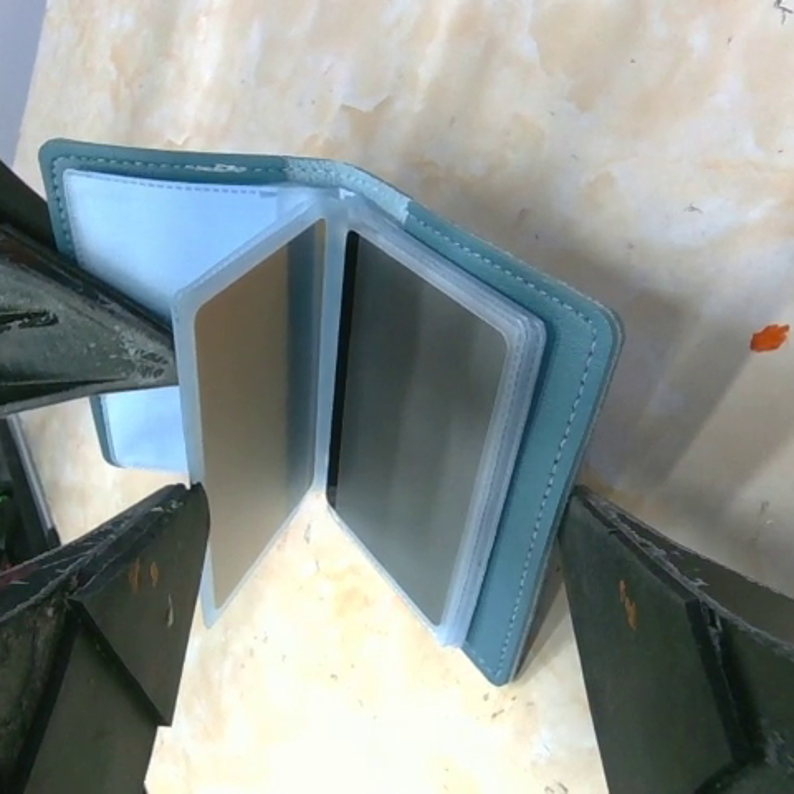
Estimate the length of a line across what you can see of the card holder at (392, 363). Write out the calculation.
Physical size ≈ 9.6 cm
Edges: (267, 549), (347, 166)
Apparent size = √((347 − 267)² + (549 − 166)²) = 391 px
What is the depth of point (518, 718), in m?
0.175
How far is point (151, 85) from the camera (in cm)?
38.1
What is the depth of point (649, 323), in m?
0.155
